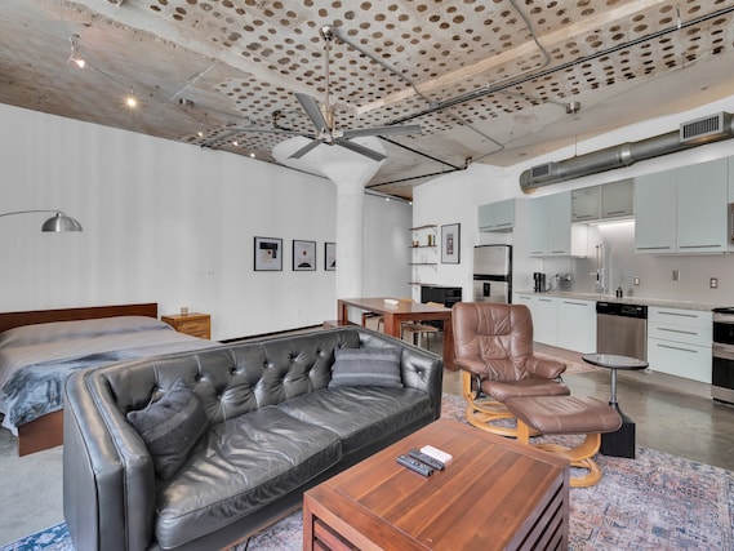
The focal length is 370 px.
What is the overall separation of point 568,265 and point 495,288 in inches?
44.8

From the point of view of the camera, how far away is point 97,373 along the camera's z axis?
6.15 feet

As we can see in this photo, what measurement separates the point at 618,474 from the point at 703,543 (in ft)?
1.91

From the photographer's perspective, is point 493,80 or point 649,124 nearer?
point 493,80

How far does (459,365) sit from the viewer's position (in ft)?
10.2

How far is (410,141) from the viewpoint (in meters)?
5.26

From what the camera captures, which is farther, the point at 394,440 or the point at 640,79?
the point at 640,79

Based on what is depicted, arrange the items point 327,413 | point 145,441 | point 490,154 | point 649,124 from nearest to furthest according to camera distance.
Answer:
point 145,441, point 327,413, point 649,124, point 490,154

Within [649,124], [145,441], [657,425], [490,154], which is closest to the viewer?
[145,441]

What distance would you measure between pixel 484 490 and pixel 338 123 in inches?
170

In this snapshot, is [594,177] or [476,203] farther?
[476,203]

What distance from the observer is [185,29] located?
2831 millimetres

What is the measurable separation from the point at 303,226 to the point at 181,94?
358cm

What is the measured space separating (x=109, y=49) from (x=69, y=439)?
10.2ft

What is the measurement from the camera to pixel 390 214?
9.45m

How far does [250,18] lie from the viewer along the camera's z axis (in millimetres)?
2711

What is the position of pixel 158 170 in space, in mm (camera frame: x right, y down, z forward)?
(-3039, -1521, 5360)

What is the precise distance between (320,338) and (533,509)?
1.88 meters

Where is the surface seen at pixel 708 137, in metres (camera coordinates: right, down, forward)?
(3.43, -1.38, 3.64)

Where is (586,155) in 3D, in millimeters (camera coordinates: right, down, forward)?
(2915, -1594, 4841)

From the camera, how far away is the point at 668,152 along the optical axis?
4.10 metres

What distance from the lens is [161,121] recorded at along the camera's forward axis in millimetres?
4743

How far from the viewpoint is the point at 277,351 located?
2.59 m
